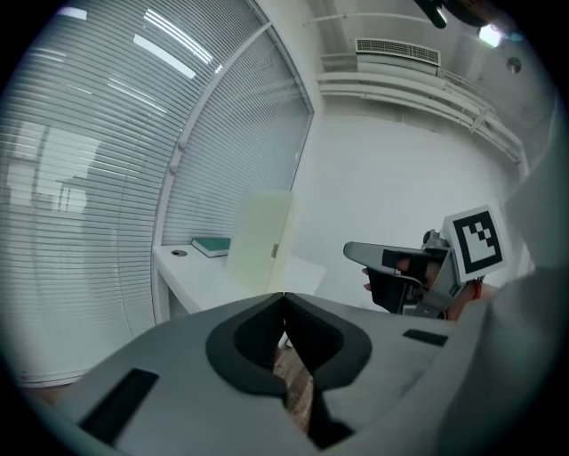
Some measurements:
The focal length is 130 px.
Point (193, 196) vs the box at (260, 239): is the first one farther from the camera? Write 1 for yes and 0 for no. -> 1
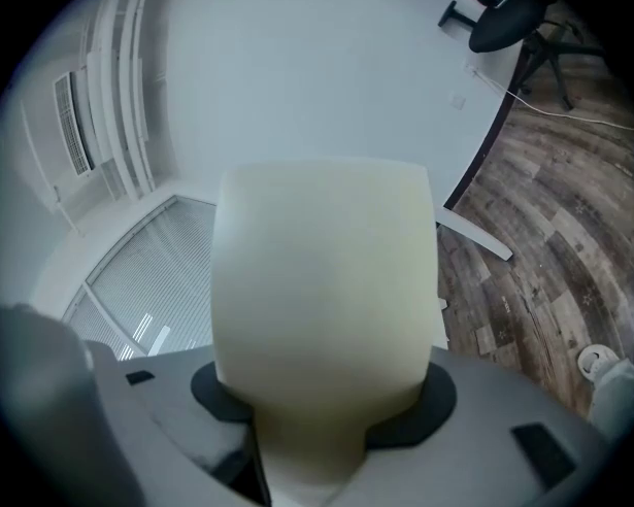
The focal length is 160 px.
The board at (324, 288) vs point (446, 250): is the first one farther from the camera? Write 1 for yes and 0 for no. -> 0
